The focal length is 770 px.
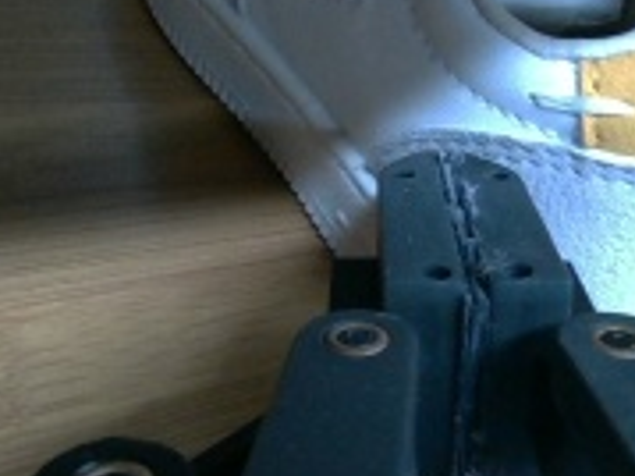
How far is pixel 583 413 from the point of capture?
0.216ft

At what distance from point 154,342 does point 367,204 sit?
3.7 centimetres

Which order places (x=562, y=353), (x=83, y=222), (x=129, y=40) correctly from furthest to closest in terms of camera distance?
(x=129, y=40) > (x=83, y=222) > (x=562, y=353)

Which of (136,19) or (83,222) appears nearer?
(83,222)

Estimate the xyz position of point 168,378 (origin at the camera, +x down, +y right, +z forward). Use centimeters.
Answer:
(2.0, -2.1, 11.4)

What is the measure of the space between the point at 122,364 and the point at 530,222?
0.062 metres

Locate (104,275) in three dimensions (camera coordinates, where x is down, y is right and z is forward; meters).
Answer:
(0.005, -0.032, 0.121)

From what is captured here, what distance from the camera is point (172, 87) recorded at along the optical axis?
0.501ft

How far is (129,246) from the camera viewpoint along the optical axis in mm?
126

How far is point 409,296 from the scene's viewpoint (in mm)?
78

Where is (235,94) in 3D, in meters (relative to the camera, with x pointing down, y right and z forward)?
(-0.027, -0.015, 0.146)

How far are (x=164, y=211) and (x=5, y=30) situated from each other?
0.051m

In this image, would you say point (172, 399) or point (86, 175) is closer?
point (172, 399)

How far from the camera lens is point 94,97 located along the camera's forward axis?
0.144 metres

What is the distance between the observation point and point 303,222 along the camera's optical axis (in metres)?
0.140

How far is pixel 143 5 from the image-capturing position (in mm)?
166

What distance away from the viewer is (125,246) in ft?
0.412

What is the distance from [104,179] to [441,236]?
7.1 centimetres

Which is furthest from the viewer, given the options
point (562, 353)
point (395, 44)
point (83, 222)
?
point (83, 222)

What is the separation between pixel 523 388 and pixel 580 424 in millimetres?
13

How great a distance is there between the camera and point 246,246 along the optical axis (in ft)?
0.437

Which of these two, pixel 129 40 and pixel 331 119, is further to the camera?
pixel 129 40

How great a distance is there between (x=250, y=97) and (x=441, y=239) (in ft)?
0.230
